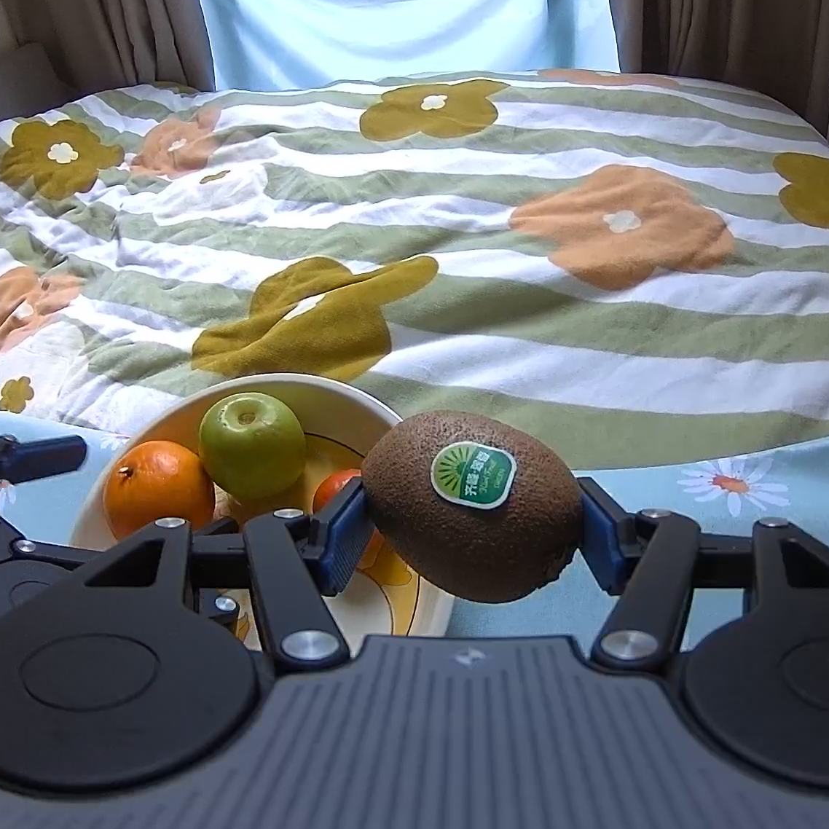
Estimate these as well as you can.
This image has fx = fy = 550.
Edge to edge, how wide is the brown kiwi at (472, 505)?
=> roughly 2.1 in
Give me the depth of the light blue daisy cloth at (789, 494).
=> roughly 9.4 in
